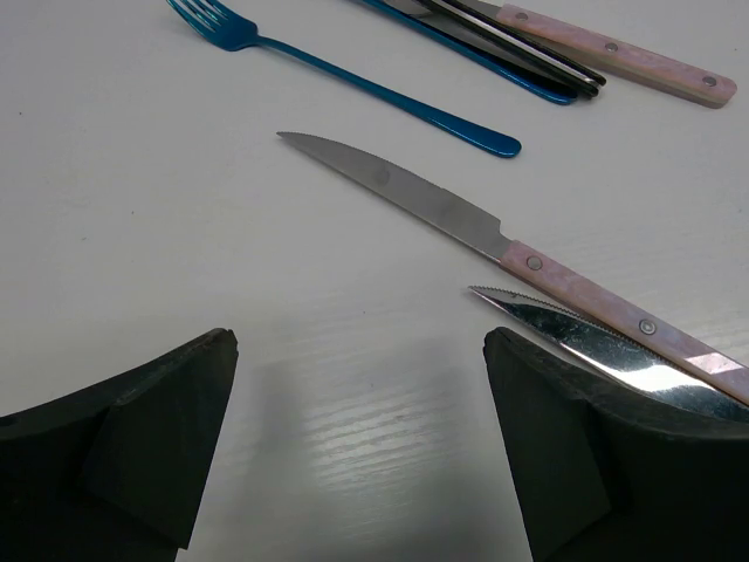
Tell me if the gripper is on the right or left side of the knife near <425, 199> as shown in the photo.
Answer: Left.
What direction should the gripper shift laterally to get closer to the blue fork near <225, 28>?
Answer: Left.
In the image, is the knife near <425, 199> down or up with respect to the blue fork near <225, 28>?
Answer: Down.
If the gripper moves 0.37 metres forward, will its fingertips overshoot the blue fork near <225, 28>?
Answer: Yes.
